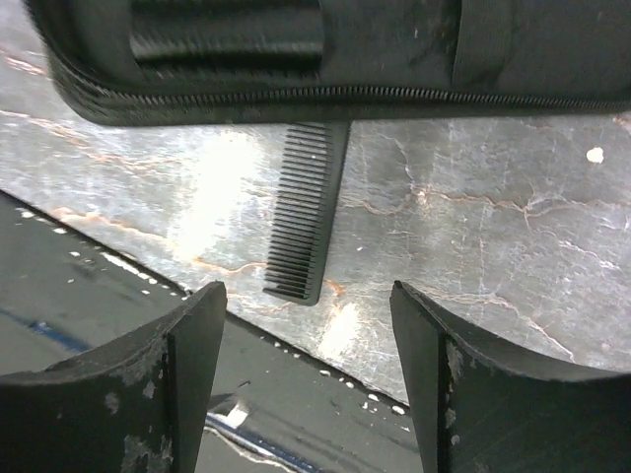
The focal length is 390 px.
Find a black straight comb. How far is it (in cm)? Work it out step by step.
Location: (314, 155)
Edges: (288, 300), (319, 124)
Apparent size = sqrt((319 - 288)^2 + (300 - 124)^2) = 179 px
Actual size ≈ 8.7 cm
Distance from the camera = focal length * actual size / apparent size = 390 * 8.7 / 179 = 19.0 cm
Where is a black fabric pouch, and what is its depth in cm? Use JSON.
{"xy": [570, 63], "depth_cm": 14.0}
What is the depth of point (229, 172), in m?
0.184
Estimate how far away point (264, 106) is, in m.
0.160
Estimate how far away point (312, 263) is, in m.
0.190
